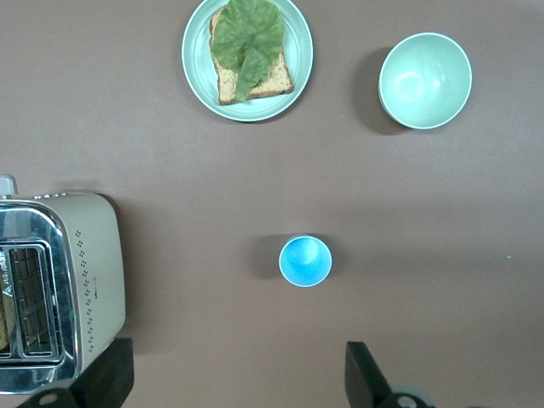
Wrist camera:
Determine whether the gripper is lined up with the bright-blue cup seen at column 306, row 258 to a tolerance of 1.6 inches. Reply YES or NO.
NO
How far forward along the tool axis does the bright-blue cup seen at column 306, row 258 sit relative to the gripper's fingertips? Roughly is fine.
44 centimeters
